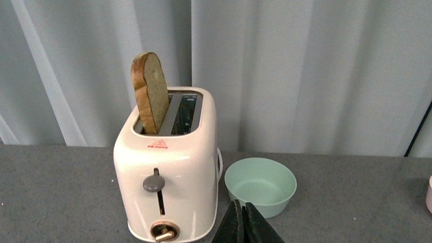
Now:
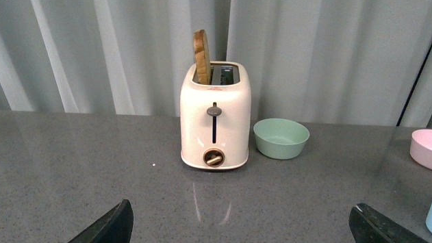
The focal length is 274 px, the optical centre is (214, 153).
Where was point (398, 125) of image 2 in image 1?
[407, 154]
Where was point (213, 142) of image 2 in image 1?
[162, 214]
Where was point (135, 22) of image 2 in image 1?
[72, 37]
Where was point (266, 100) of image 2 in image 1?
[247, 125]
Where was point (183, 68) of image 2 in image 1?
hidden
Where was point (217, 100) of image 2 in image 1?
[160, 164]
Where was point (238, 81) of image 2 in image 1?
[197, 125]
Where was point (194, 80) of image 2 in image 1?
[135, 127]
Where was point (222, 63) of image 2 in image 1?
[183, 89]
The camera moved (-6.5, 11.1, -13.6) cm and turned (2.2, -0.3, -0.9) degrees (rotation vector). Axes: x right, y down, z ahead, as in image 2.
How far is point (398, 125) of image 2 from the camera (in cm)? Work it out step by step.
Same point in image 1: (407, 154)
Lens distortion: small
Without the rotation = (407, 154) rotated by (-2.2, 0.3, 0.9) degrees = (409, 168)
Parallax in y = 168 - 125 = 43 px
Pixels from centre = 168 - 153 = 15 px
Depth = (focal length * move down - pixels from centre * move ahead) / parallax = (274 * 11.1 - 15 * (-13.6)) / 43 = (3041.4 - (-204)) / 43 = 3245.4 / 43 = 75.5 cm
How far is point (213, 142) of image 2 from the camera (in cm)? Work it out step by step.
Same point in image 1: (162, 214)
Lens distortion: small
Without the rotation = (162, 214) rotated by (-2.2, 0.3, 0.9) degrees = (162, 224)
Parallax in y = 224 - 142 = 82 px
Pixels from centre = 224 - 153 = 71 px
Depth = (focal length * move down - pixels from centre * move ahead) / parallax = (274 * 11.1 - 71 * (-13.6)) / 82 = (3041.4 - (-965.6)) / 82 = 4007 / 82 = 48.9 cm
